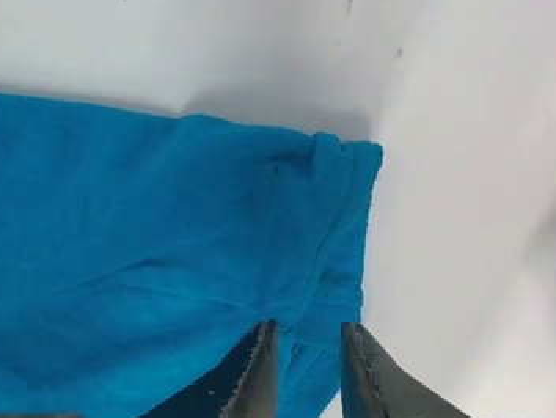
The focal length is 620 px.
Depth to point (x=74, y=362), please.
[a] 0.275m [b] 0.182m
b

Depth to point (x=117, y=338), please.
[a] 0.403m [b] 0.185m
b

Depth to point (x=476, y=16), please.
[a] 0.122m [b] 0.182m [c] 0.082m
b

